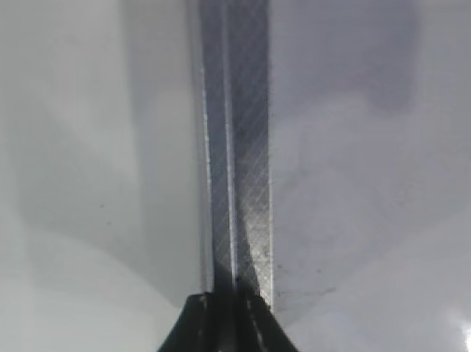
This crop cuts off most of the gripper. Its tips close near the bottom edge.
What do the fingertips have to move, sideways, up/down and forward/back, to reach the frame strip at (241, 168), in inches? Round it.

Right 0 inches, up 2 inches, forward 0 inches

